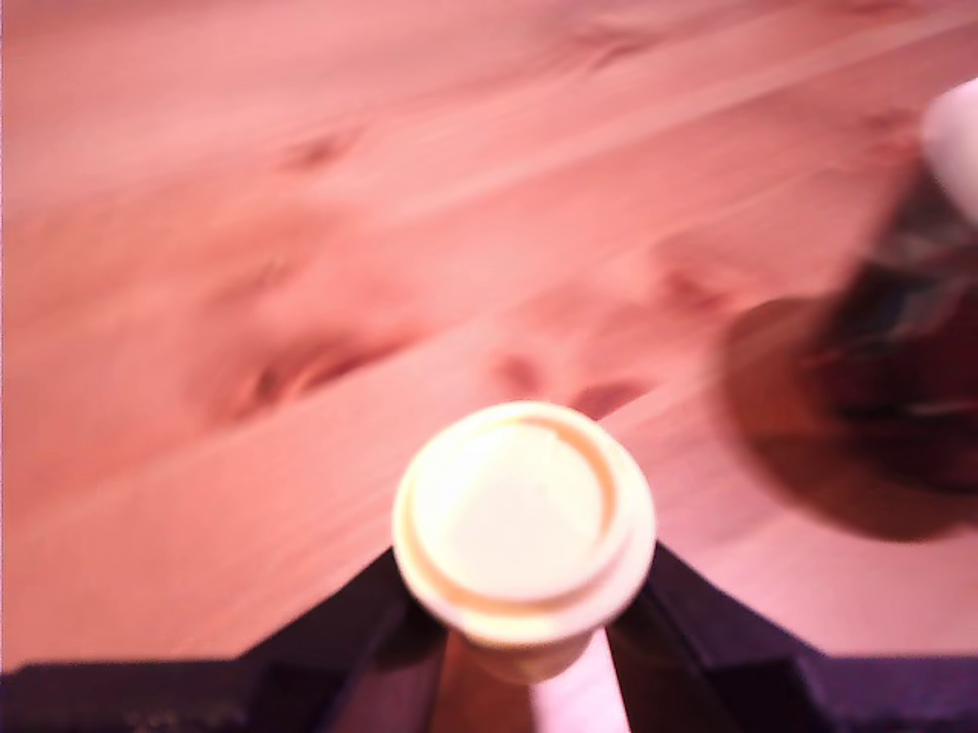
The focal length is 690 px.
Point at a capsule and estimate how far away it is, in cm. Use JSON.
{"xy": [524, 521], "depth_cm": 8.2}
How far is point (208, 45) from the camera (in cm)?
25.8
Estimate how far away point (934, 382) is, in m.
0.163
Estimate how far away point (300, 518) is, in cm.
16.1
